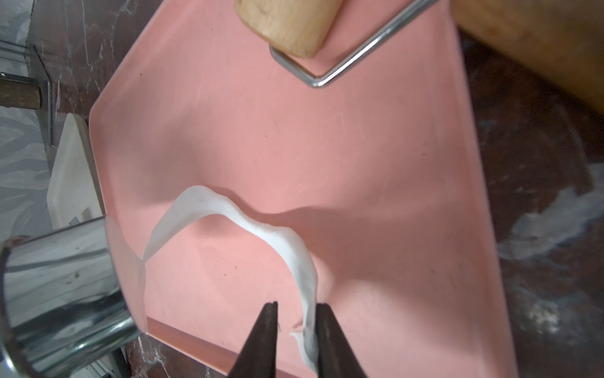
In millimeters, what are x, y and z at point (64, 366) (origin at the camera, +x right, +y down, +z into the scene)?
(-100, 71, 92)

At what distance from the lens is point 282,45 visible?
0.085 m

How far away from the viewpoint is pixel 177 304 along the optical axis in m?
0.230

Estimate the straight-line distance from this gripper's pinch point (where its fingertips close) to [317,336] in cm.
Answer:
1.4

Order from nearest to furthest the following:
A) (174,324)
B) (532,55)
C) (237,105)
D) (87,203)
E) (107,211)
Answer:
(532,55) → (237,105) → (174,324) → (107,211) → (87,203)

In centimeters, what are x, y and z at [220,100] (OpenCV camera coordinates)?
(-5.3, -6.0, 15.1)

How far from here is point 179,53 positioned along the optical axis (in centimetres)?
17.1

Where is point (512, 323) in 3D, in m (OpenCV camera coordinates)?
(0.084, 0.048, 0.082)

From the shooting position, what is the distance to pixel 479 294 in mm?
83

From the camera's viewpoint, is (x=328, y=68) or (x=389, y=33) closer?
(x=389, y=33)

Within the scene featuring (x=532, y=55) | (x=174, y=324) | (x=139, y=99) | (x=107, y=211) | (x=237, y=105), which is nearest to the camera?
(x=532, y=55)

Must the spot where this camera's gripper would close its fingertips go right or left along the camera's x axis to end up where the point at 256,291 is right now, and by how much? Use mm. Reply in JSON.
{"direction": "left", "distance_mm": 29}

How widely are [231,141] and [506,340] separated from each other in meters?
0.166

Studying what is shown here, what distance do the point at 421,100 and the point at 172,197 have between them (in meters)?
0.211

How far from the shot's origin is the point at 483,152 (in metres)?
0.080

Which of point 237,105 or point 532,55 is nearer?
point 532,55

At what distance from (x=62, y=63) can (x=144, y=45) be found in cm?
32.9

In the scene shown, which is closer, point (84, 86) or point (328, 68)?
point (328, 68)

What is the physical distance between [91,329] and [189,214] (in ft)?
0.269

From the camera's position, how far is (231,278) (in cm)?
17.1

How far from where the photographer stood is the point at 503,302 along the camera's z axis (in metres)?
0.075

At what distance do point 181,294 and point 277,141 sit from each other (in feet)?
0.627

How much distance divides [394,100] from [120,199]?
33.5 cm

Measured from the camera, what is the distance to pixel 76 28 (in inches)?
11.83

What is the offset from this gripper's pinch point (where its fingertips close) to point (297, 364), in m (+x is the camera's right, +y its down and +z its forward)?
(0.001, 0.060, 0.048)

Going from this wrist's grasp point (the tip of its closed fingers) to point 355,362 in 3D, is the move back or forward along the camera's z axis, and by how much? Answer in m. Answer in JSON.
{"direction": "back", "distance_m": 0.032}

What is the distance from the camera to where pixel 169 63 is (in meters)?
0.181
